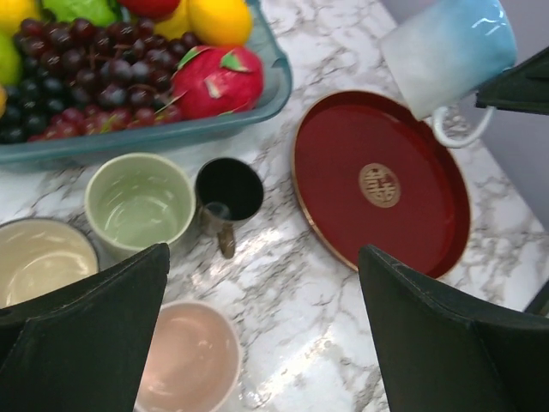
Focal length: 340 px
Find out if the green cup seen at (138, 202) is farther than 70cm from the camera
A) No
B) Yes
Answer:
A
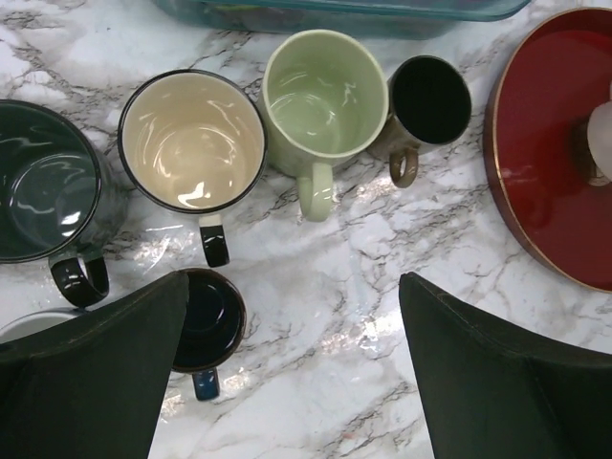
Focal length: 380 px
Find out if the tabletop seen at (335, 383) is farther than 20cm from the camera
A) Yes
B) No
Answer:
A
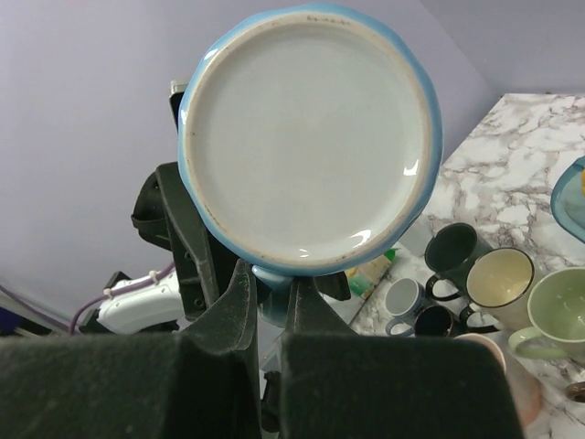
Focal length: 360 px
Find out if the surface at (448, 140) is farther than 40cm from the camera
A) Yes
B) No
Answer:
A
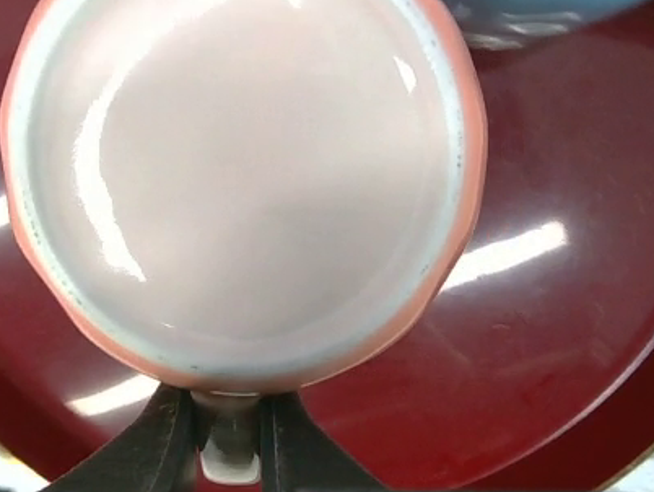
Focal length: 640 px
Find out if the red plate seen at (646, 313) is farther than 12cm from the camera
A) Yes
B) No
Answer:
A
